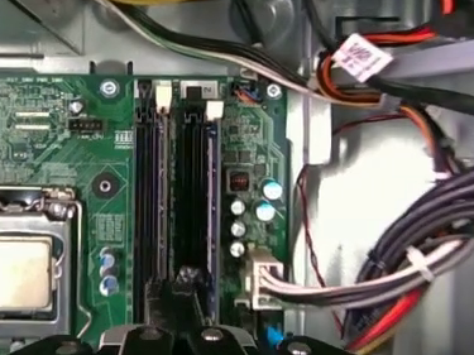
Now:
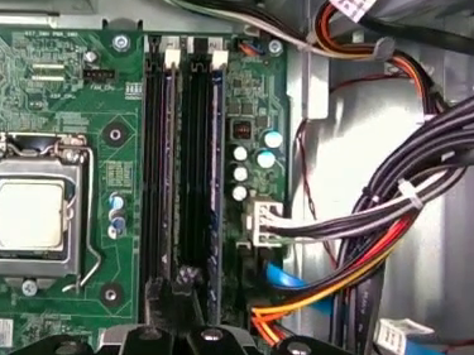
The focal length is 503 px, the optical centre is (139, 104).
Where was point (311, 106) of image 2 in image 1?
[313, 151]
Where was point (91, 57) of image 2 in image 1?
[77, 107]
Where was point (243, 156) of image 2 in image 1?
[240, 210]
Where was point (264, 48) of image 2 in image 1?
[262, 94]
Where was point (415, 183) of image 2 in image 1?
[425, 252]
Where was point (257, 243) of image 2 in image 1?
[256, 306]
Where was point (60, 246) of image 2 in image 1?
[48, 307]
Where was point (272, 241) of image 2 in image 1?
[272, 304]
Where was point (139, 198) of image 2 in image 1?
[131, 253]
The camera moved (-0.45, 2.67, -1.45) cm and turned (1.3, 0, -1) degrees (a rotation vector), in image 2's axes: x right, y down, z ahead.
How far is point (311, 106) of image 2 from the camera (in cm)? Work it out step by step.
Match in image 1: (313, 151)
Lens distortion: small
Corrected for the turn = (313, 151) rotated by (-1.3, 0, 1) degrees = (312, 166)
Shift in y = 166 - 106 = 60 px
Pixels from centre = 166 - 104 = 62 px
Depth = (focal length · move down - pixels from centre · move ahead) / shift = (503 · 2.67 - 62 · (-1.45)) / 60 = (1343.01 - (-89.9)) / 60 = 1432.91 / 60 = 23.9 cm
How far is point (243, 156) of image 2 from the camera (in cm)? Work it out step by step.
Match in image 1: (240, 210)
Lens distortion: small
Corrected for the turn = (240, 210) rotated by (-1.3, 0, 1) degrees = (239, 224)
Shift in y = 224 - 156 = 68 px
Pixels from centre = 224 - 104 = 120 px
Depth = (focal length · move down - pixels from centre · move ahead) / shift = (503 · 2.67 - 120 · (-1.45)) / 68 = (1343.01 - (-174)) / 68 = 1517.01 / 68 = 22.3 cm
